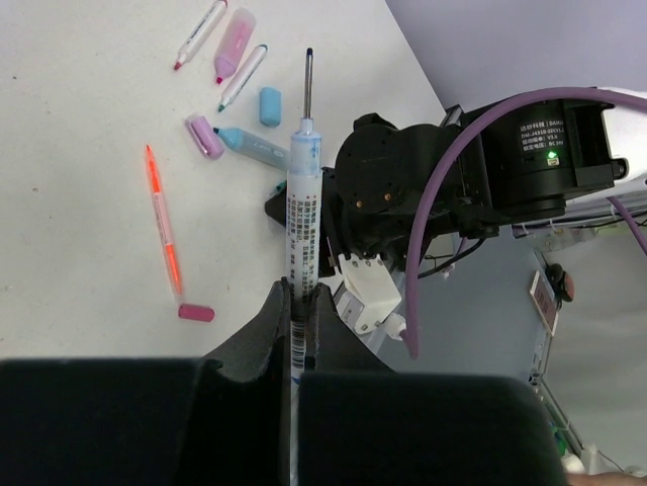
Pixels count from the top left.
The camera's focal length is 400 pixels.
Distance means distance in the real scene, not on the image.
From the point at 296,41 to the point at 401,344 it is 0.43 m.
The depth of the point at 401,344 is 0.56 m.
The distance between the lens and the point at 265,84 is 0.46 m.
